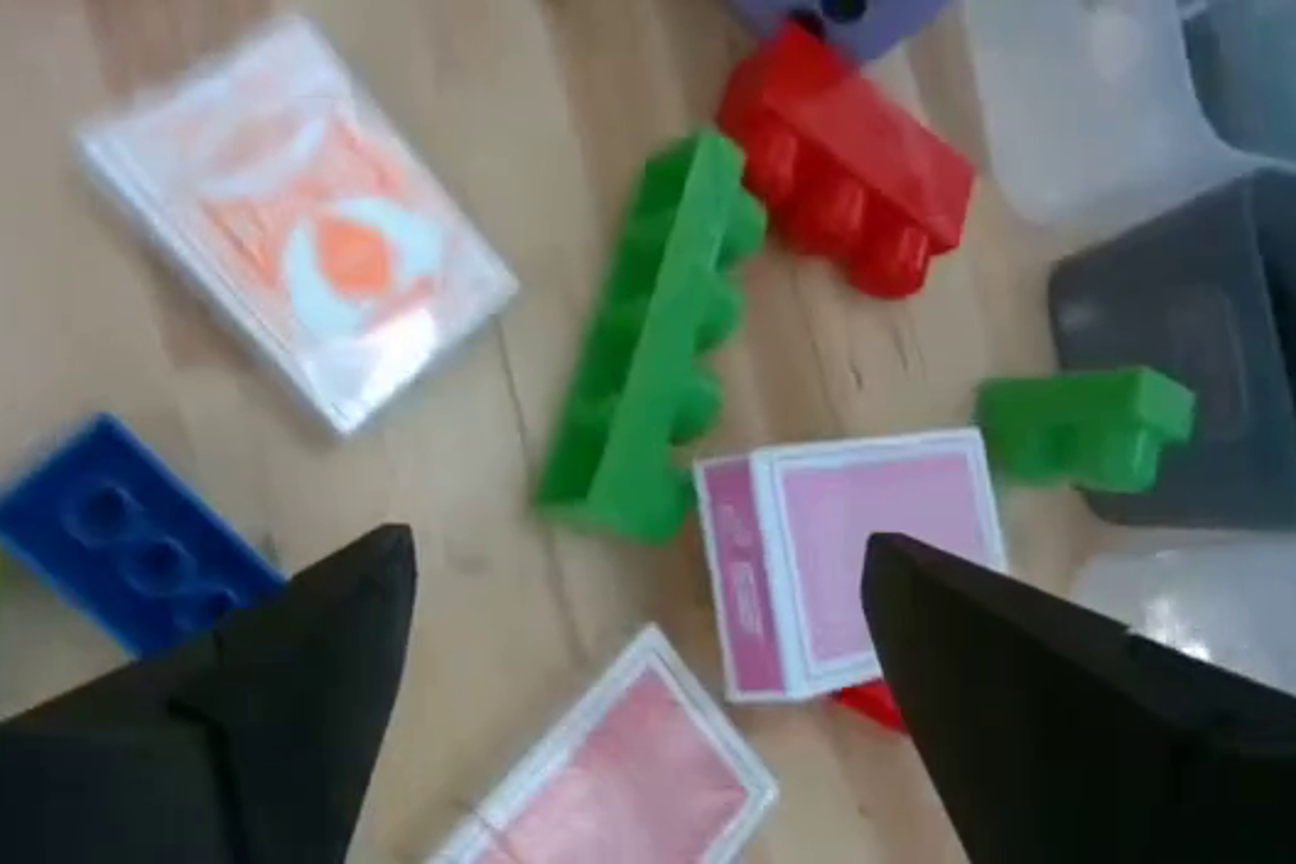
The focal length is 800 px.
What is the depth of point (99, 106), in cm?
19.9
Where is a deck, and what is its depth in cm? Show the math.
Position in the image: (295, 214)
Opposite edges: (185, 79), (427, 369)
Span in pixels = √((427 - 185)² + (369 - 79)²) = 378 px
True span ≈ 9.1 cm
Depth = focal length × true span / span in pixels = 800 × 9.1 / 378 = 19.3 cm
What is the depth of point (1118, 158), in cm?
30.9
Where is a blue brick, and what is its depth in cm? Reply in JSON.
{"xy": [126, 533], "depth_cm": 17.1}
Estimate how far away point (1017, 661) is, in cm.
7.5
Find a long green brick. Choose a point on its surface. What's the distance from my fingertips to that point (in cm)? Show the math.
Where the fingertips would meet: at (644, 560), depth ≈ 10.9 cm
Long green brick: at (639, 325), depth ≈ 22.8 cm
Forward = object depth - fingertip depth = 22.8 - 10.9 = 11.9 cm
Right of the fingertips ≈ 1.0 cm
Down from the fingertips ≈ -4.7 cm
Straight-line distance = √(forward² + right² + down²) = √(11.9² + 1.0² + (-4.7)²) = 12.8 cm
